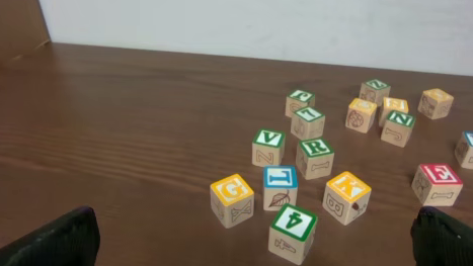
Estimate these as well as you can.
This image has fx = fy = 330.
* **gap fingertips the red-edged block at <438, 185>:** 27.2 centimetres
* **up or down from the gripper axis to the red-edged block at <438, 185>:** down
